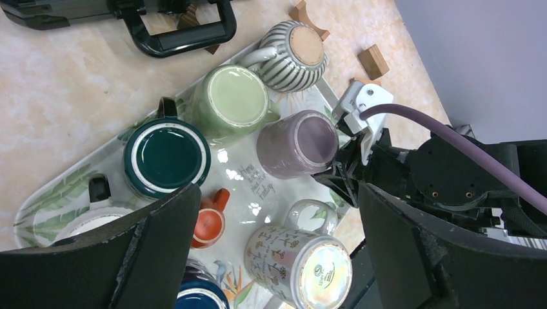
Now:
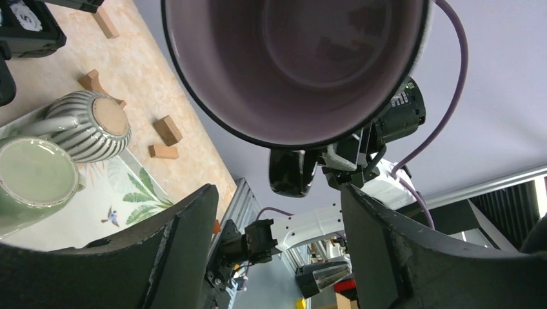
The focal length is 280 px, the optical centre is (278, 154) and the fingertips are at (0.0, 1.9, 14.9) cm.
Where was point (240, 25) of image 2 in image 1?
out of view
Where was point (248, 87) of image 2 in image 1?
out of view
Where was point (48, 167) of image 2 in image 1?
[245, 92]
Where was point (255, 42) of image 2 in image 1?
out of view
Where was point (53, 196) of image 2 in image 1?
[247, 118]
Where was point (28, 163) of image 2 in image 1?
[230, 88]
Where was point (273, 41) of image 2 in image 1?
out of view
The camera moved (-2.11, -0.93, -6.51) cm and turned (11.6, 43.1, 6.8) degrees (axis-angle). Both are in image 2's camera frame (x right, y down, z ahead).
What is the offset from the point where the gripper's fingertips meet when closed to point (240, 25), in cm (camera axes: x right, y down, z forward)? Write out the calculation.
In image 1: out of view, so can't triangulate
Depth ≈ 13.4 cm
Right of the camera = (x − centre x) × depth ÷ focal length = (240 − 278) × 13.4 ÷ 280 = -1.8 cm
Down from the camera = (y − centre y) × depth ÷ focal length = (25 − 154) × 13.4 ÷ 280 = -6.2 cm
From the fingertips = (right, down, depth) − fingertips = (-1.8, -6.2, 13.4) − (0.0, 1.9, 14.9) = (-1.8, -8.1, -1.5) cm
Between the fingers? no
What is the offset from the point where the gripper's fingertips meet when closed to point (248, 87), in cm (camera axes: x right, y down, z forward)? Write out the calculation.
In image 1: out of view, so can't triangulate
Depth ≈ 13.1 cm
Right of the camera = (x − centre x) × depth ÷ focal length = (248 − 278) × 13.1 ÷ 280 = -1.4 cm
Down from the camera = (y − centre y) × depth ÷ focal length = (87 − 154) × 13.1 ÷ 280 = -3.1 cm
From the fingertips = (right, down, depth) − fingertips = (-1.4, -3.1, 13.1) − (0.0, 1.9, 14.9) = (-1.4, -5.0, -1.8) cm
Between the fingers? no
